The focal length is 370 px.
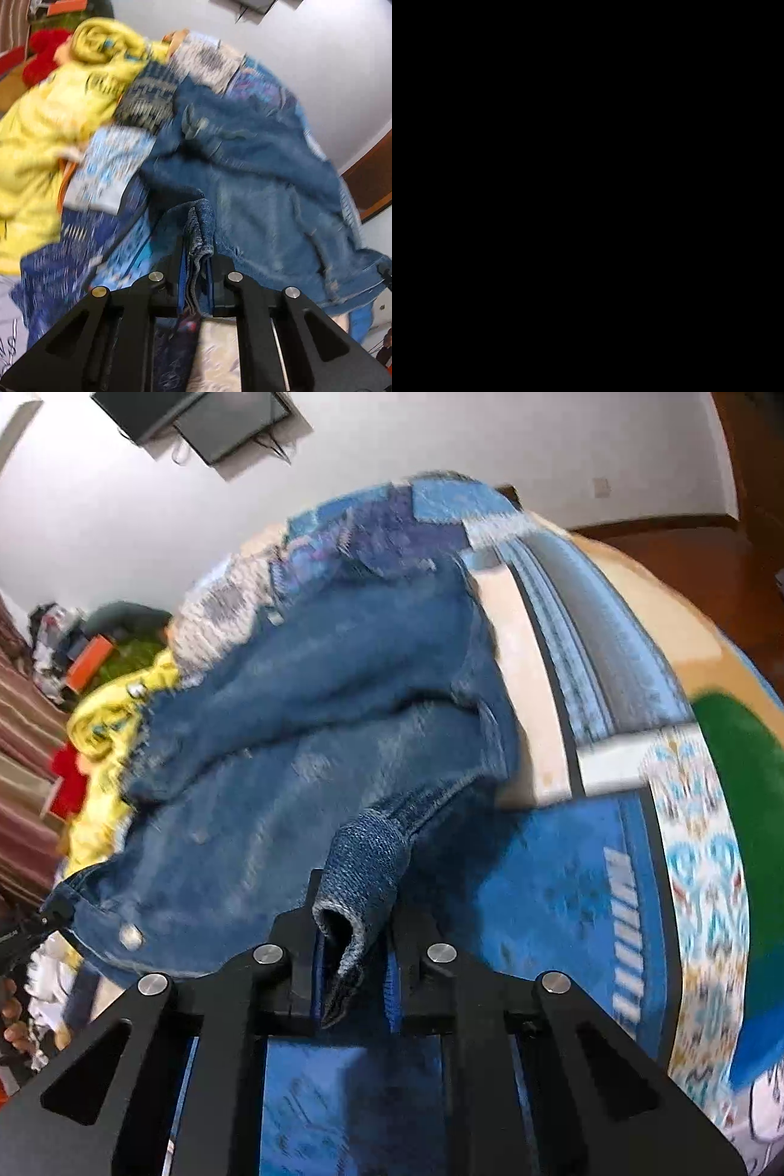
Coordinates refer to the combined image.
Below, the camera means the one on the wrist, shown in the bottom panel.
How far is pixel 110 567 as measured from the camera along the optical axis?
118.7cm

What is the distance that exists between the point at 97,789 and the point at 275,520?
4.259 ft

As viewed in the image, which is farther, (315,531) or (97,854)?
(315,531)

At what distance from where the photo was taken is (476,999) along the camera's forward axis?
6.4 cm

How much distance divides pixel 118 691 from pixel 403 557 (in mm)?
602

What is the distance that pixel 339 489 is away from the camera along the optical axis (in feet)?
3.653

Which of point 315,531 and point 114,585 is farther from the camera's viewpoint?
point 114,585

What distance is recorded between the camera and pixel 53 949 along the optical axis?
1.272 ft

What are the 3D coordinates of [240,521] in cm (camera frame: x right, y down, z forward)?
(-59.1, -111.1, 117.3)

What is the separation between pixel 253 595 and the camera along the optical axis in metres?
0.632

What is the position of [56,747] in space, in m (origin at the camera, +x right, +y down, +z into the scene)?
(-1.672, -0.200, 1.296)

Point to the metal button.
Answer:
(130,937)

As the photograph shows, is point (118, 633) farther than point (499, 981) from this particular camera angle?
Yes

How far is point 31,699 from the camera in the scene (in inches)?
46.41

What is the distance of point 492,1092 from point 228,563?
37.25 inches

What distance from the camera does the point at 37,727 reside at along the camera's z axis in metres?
1.208

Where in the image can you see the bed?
(558,892)

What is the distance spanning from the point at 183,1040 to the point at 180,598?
1.922 metres

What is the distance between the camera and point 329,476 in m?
1.063
